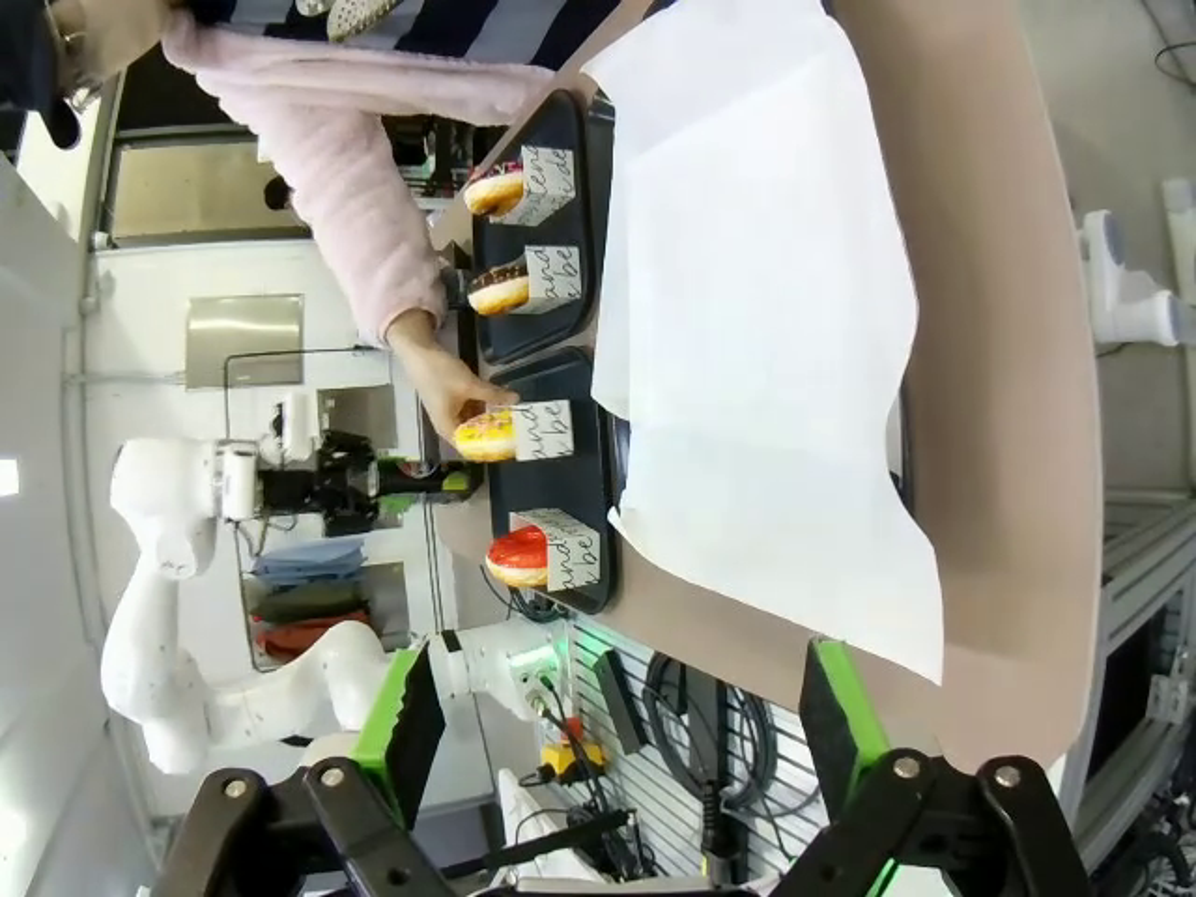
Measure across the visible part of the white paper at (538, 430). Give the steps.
True size ≈ 5.3 cm
Opposite edges: (515, 433), (571, 427)
Size in pixels = √((571 - 515)² + (433 - 427)²) = 56 px
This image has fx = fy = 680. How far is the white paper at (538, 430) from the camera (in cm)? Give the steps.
Distance from the camera = focal length × true size / size in pixels = 680 × 5.3 / 56 = 64.4 cm
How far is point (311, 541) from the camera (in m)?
3.72
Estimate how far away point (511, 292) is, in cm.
60.9
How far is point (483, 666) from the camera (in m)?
1.09
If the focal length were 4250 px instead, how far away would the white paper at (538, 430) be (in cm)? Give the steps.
Distance from the camera = focal length × true size / size in pixels = 4250 × 5.3 / 56 = 402.2 cm
